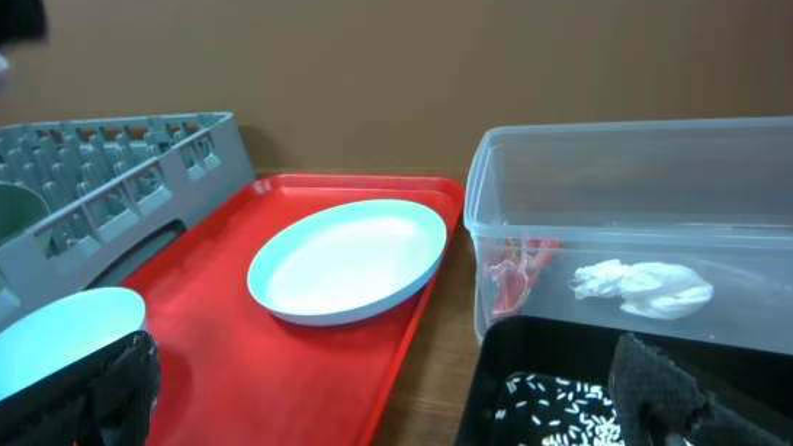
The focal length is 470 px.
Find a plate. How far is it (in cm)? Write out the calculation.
Location: (349, 259)
Edges: (249, 290), (446, 236)
Apparent size = √((446 − 249)² + (290 − 236)²) = 204 px
Actual size ≈ 18.5 cm
Distance from the camera = focal length × actual size ÷ apparent size = 470 × 18.5 ÷ 204 = 42.6 cm
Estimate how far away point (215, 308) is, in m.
0.422
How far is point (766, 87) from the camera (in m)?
0.480
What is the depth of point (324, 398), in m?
0.316
